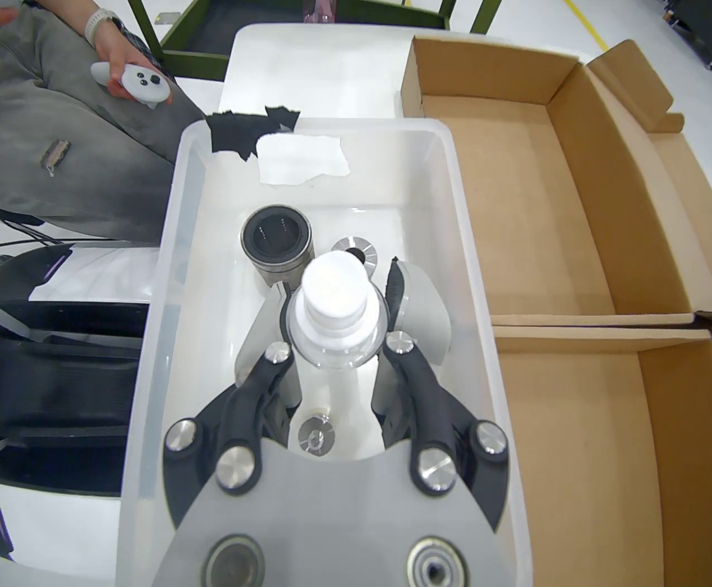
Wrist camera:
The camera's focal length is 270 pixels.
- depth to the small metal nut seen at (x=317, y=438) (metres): 0.219
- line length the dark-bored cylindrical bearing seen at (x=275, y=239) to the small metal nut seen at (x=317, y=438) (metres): 0.168
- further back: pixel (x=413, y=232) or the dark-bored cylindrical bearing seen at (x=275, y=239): pixel (x=413, y=232)
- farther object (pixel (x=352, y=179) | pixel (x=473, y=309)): pixel (x=352, y=179)
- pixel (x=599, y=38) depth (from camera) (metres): 1.584
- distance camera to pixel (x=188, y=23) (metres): 0.568
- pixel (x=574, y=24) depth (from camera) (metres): 1.600
